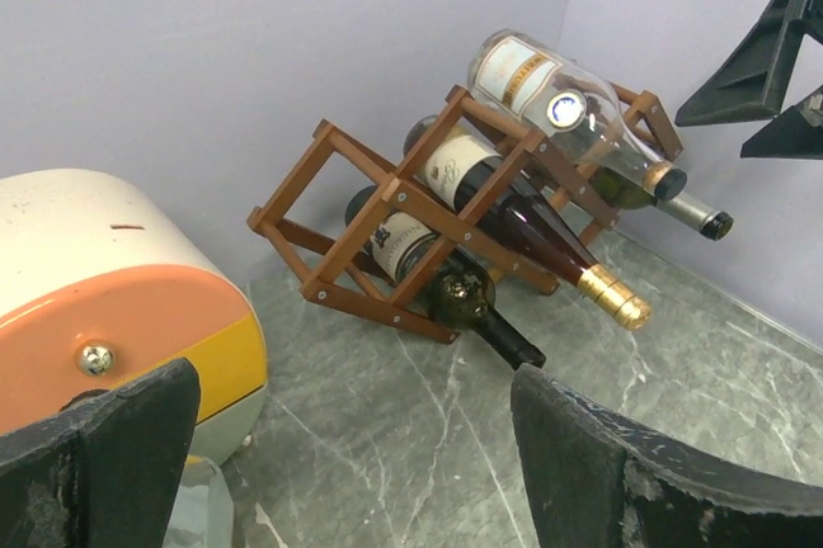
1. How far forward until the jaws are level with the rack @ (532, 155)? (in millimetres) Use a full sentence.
Along the gripper's pointing direction, the rack @ (532, 155) lies ahead of the fingertips by 344 millimetres.
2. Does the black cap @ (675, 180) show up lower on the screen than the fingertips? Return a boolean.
False.
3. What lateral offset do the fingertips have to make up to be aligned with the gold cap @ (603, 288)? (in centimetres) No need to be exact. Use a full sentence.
Centering the tool tip on the gold cap @ (603, 288) calls for a sideways translation of 20 centimetres to the right.
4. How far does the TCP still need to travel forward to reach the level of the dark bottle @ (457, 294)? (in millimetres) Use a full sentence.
In the gripper's forward direction, the gap from the tips to the dark bottle @ (457, 294) measures 273 millimetres.
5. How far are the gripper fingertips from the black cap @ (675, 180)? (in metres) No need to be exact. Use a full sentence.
The black cap @ (675, 180) is located 0.43 metres from the end effector's fingertips.
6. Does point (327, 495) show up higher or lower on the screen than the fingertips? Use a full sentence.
Point (327, 495) is lower in the 2D image.
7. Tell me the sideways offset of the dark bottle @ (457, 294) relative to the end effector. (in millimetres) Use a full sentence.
Compared with the fingertips, the dark bottle @ (457, 294) sits off to the side by 84 millimetres to the right.
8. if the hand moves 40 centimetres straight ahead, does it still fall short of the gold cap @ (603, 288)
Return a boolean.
False
